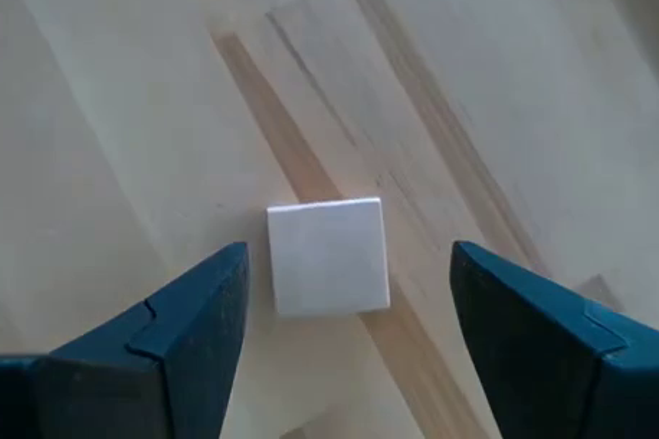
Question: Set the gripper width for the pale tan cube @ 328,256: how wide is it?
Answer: It's about 0.033 meters across.

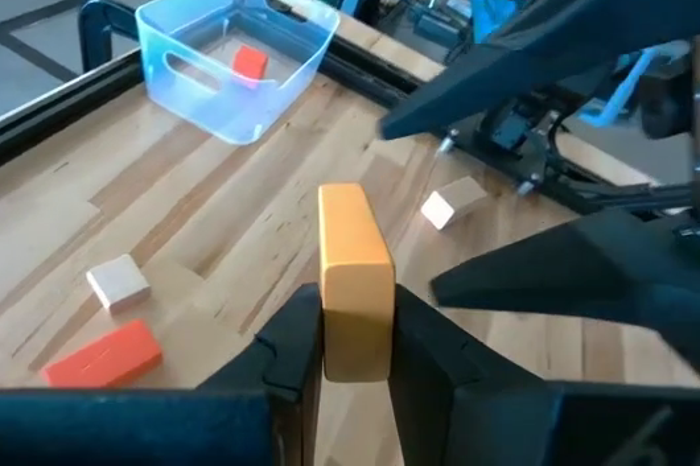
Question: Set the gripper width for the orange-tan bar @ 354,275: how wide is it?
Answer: It's about 0.016 meters across.

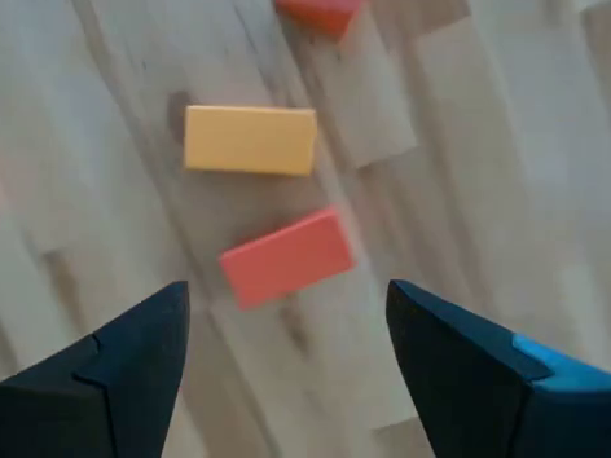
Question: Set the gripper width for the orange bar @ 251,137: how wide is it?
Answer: It's about 0.030 meters across.

